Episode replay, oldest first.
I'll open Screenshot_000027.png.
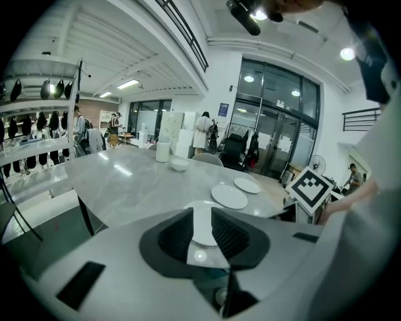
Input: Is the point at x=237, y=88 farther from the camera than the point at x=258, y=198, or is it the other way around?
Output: The point at x=237, y=88
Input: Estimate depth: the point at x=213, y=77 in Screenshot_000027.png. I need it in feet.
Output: 8.8 ft
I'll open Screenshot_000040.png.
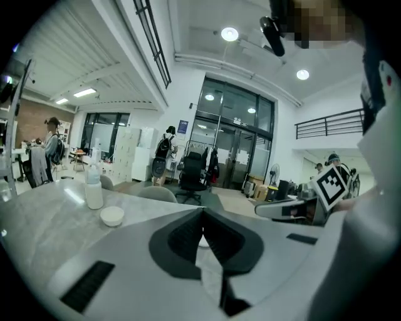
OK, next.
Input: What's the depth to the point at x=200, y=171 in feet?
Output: 7.5 ft
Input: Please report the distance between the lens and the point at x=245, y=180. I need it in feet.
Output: 10.9 ft
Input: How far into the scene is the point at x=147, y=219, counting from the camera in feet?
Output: 1.2 ft
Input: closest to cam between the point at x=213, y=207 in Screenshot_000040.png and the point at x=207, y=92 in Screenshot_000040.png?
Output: The point at x=213, y=207 in Screenshot_000040.png
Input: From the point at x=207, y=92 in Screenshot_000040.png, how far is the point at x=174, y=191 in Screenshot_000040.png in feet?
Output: 12.5 ft
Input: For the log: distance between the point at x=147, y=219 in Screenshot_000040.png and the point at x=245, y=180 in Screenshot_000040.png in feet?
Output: 11.7 ft
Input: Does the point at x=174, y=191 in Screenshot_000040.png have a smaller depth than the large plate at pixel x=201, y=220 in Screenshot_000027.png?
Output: No
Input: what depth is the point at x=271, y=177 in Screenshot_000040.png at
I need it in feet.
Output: 10.4 ft
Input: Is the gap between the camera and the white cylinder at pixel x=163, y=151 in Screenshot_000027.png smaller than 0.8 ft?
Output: No
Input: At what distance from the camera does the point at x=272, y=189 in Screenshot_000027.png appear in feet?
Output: 7.1 ft
